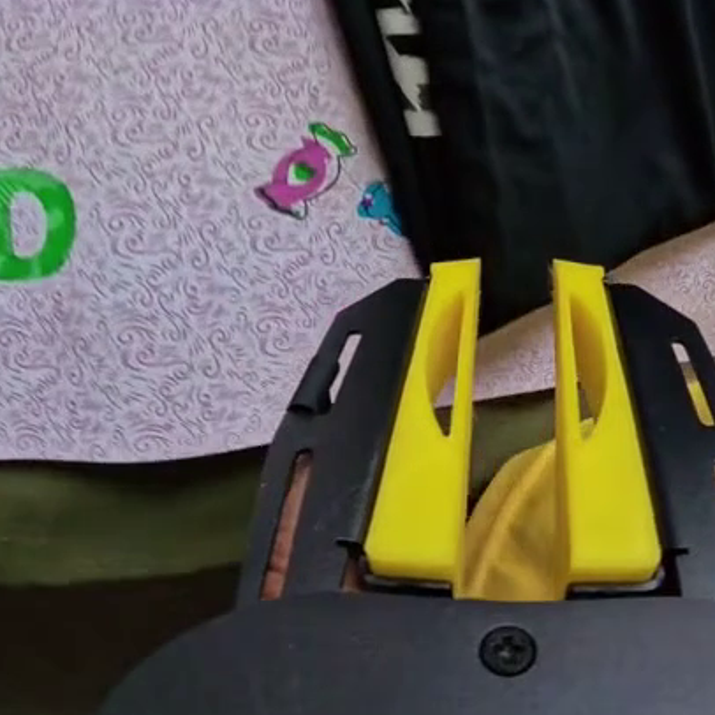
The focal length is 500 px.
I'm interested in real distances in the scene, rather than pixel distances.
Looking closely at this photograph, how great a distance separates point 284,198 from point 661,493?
152 mm

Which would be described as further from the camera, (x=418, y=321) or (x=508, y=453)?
(x=508, y=453)

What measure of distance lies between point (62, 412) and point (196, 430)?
4.8 centimetres

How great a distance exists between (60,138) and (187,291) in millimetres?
70

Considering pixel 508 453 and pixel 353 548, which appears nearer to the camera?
pixel 353 548

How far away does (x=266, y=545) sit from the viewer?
74 mm

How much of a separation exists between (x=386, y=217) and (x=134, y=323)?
10.0 cm

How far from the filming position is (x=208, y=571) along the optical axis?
0.650 feet

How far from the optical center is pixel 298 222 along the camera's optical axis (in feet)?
0.578

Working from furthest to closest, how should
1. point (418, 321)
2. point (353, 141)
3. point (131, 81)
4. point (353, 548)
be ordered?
1. point (353, 141)
2. point (131, 81)
3. point (418, 321)
4. point (353, 548)

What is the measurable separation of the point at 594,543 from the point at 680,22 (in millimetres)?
251

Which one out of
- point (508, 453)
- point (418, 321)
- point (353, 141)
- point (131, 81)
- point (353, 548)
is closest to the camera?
point (353, 548)

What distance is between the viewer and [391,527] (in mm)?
72

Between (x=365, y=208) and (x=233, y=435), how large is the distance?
9.6 centimetres

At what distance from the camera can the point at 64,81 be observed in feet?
0.467

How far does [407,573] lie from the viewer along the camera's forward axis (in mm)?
68

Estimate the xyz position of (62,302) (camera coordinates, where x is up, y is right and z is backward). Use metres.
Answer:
(0.015, -0.101, -0.156)

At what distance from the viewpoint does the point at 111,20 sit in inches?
5.57

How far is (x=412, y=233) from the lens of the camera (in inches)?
7.47

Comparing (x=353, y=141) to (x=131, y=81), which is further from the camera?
(x=353, y=141)

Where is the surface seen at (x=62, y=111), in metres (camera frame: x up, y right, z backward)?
(0.077, -0.107, -0.145)

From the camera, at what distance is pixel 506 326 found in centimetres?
21.3

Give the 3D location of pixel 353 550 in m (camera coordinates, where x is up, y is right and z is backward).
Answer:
(-0.028, -0.002, -0.072)
